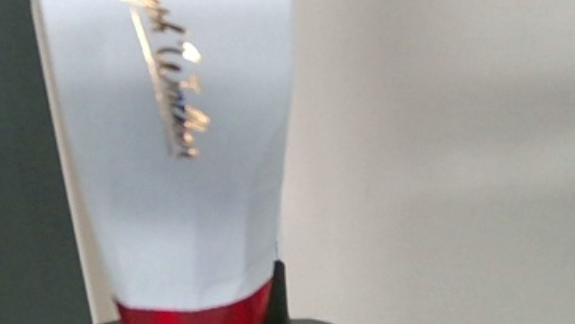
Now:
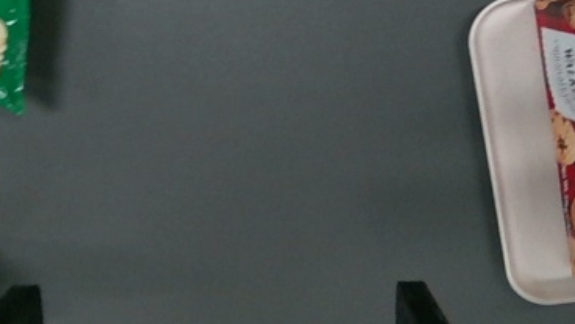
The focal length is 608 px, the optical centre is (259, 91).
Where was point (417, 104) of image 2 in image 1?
out of view
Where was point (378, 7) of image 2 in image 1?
out of view
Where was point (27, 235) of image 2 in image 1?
out of view
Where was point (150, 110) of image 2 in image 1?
out of view
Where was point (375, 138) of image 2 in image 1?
out of view
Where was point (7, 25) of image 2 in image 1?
out of view
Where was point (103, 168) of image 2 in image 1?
out of view
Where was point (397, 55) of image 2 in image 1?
out of view
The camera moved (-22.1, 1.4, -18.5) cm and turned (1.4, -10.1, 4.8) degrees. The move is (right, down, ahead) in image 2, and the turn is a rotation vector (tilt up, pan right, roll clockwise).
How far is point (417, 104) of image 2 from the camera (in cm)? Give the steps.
In image 1: out of view, so can't triangulate
Estimated depth ~ 51.2 cm
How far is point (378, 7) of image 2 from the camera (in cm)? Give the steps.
In image 1: out of view, so can't triangulate
Estimated depth ~ 50.1 cm
